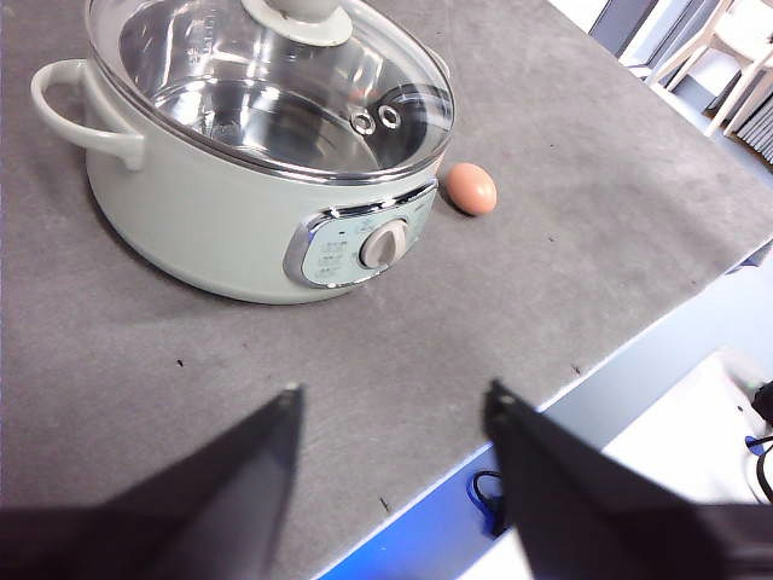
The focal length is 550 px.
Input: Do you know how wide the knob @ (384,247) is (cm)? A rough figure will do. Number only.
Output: 4
